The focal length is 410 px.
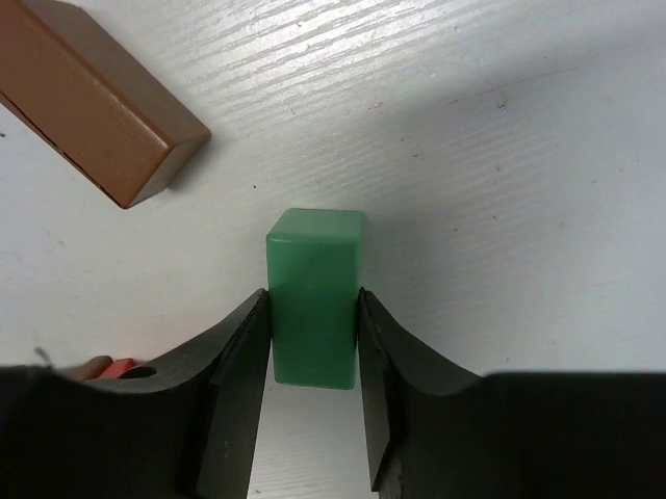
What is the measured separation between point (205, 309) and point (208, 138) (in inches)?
2.84

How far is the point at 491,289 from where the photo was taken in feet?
0.514

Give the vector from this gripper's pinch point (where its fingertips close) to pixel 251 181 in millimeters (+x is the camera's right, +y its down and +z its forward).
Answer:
(-24, -44, 2)

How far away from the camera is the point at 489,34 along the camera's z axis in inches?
4.89

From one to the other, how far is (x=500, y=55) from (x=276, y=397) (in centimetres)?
16.4

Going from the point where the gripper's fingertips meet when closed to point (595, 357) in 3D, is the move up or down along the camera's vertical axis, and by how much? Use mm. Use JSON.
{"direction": "down", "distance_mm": 24}

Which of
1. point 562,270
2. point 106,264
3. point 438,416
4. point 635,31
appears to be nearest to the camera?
point 438,416

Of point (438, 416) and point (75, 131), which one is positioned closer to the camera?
point (438, 416)

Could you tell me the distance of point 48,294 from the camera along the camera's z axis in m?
0.182

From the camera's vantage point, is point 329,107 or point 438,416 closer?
point 438,416

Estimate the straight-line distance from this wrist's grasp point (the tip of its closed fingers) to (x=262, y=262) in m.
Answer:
0.030

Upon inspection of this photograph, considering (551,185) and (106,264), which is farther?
(106,264)

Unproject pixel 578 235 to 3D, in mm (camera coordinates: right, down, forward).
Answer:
(88, -7, 145)

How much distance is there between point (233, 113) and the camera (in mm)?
142

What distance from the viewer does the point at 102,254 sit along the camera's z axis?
0.171m

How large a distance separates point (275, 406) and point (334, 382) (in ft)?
0.201

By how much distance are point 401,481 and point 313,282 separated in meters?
0.070

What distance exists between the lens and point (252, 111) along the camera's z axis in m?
0.141

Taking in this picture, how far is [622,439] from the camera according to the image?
3.1 cm

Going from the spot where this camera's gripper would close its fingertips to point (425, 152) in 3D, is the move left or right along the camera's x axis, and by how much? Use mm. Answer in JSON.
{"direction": "right", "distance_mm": 38}

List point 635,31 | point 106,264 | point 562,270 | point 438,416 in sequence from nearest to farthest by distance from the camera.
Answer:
1. point 438,416
2. point 635,31
3. point 562,270
4. point 106,264

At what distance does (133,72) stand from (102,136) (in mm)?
26

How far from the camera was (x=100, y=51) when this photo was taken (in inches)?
4.81

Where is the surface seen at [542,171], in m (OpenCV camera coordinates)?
(0.071, -0.029, 0.138)

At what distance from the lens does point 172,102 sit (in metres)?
0.137

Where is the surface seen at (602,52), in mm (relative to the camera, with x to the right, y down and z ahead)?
(82, -62, 123)

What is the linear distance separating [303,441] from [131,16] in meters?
0.190
